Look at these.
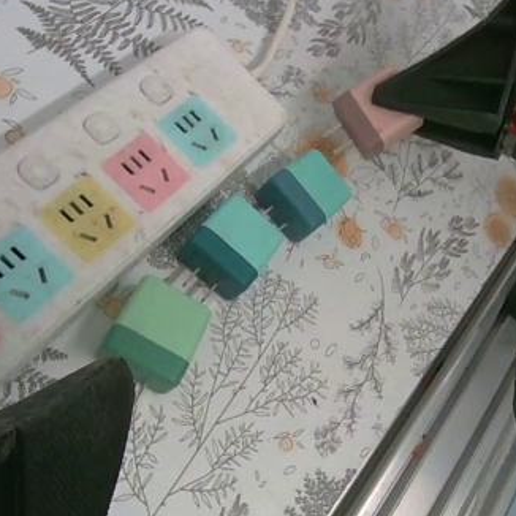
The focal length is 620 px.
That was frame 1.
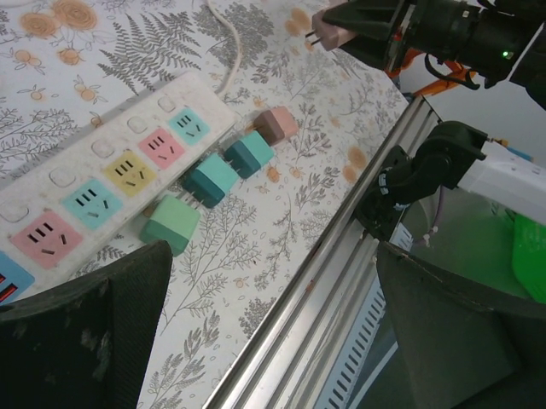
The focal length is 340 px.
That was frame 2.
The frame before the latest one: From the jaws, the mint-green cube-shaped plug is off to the left as seen in the photo.
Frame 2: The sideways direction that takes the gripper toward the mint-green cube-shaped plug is left.
